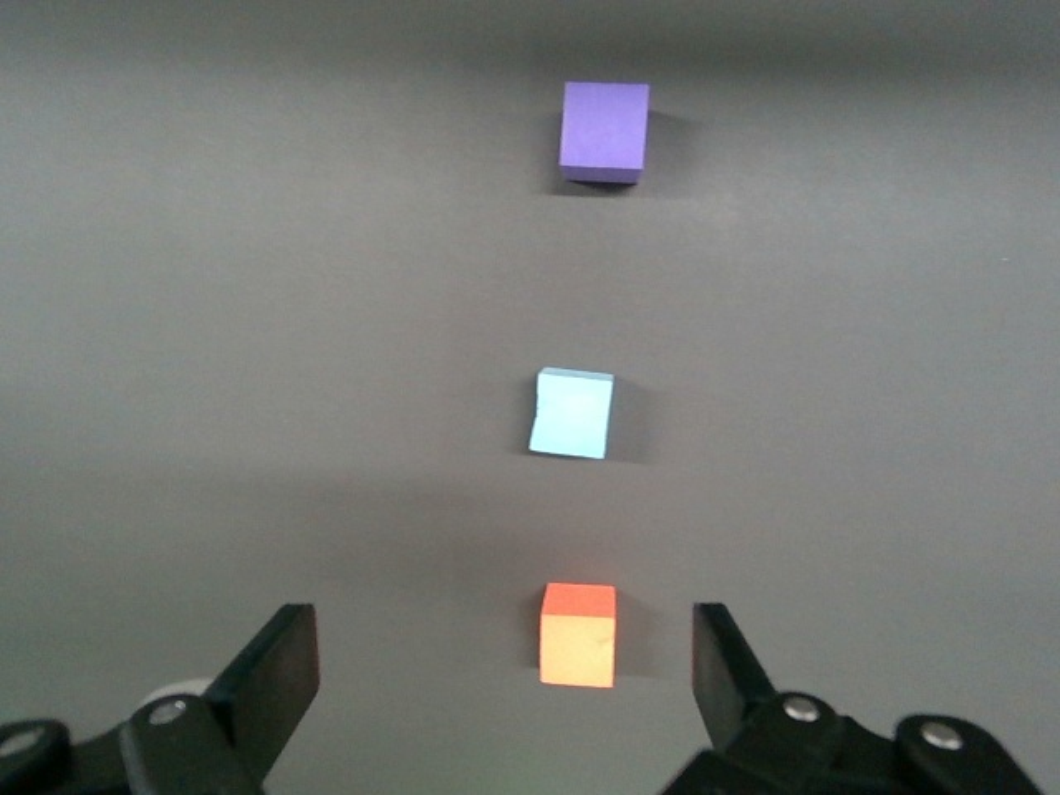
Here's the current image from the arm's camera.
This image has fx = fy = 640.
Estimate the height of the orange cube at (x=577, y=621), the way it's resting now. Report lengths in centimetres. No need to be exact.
6

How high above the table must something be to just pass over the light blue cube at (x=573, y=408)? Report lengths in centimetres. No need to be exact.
5

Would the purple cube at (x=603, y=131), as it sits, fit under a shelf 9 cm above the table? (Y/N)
Y.

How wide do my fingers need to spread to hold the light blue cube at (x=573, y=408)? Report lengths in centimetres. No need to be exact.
6

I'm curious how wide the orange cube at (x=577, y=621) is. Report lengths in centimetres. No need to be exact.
6

